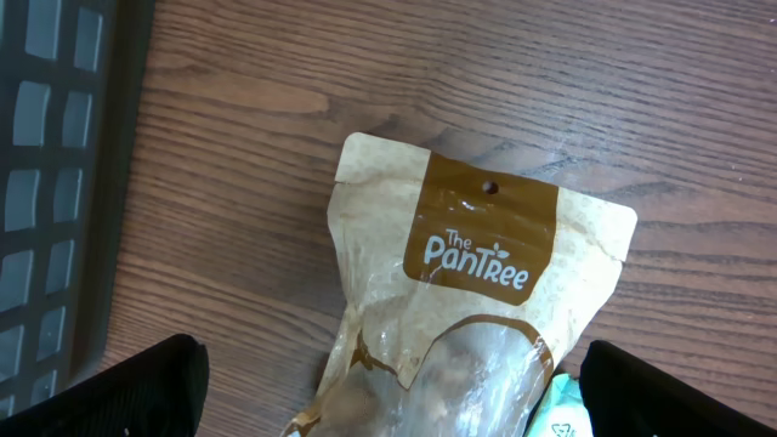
(1) From the camera's perspective, if the gripper moves sideways to knock the pale green wipes packet at pixel (565,401) aside, is the gripper side farthest from the pale green wipes packet at pixel (565,401) its right or left?
Solution: left
(2) Which side of the image, right or left, is farther from the pale green wipes packet at pixel (565,401)?
Solution: left
